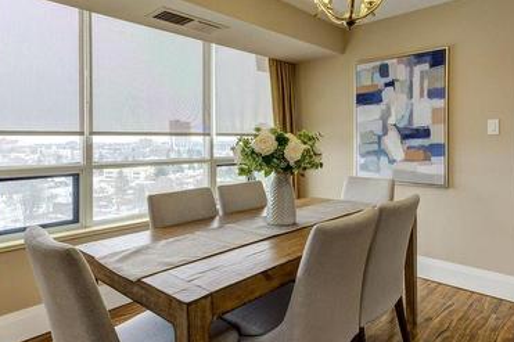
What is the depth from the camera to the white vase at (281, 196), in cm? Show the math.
Edge pixels: (281, 173), (281, 225)
Real size across the view ~ 29.0 cm
Apparent size = 225 - 173 = 52 px
Focal length ~ 340 px
Depth = focal length * real size / apparent size = 340 * 29.0 / 52 = 189.6 cm
